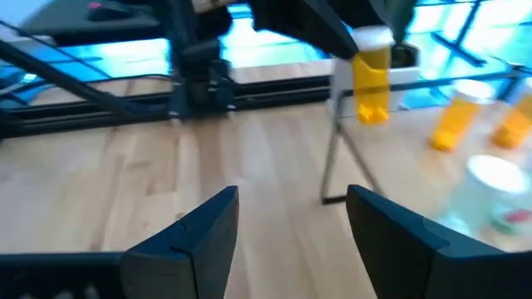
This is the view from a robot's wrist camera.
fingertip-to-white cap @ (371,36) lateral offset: right: 5 centimeters
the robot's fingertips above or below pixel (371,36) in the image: below
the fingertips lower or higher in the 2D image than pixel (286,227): higher
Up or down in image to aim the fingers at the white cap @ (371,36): up
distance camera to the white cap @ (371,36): 16 centimeters
